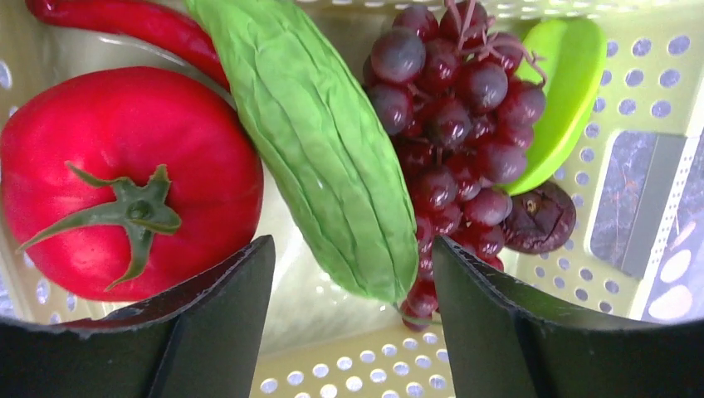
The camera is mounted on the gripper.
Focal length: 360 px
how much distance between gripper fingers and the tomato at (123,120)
0.091m
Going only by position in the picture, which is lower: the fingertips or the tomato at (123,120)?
the fingertips
